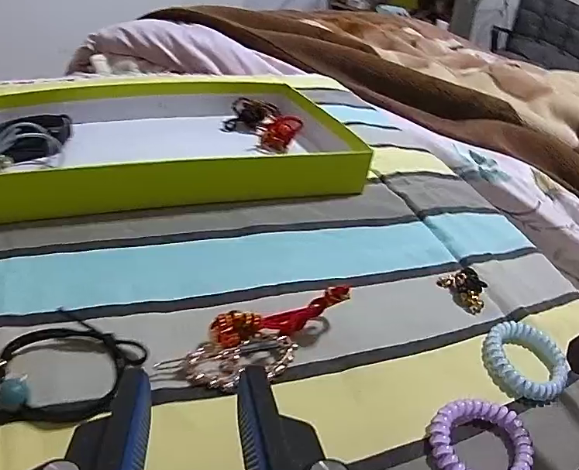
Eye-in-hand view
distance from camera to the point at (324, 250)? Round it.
Roughly 28cm.
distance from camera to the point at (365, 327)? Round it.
Roughly 24cm.
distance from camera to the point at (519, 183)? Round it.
Roughly 57cm.
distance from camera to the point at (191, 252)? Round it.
Roughly 25cm.
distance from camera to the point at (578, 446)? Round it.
Roughly 19cm.
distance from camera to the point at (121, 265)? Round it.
Roughly 23cm.
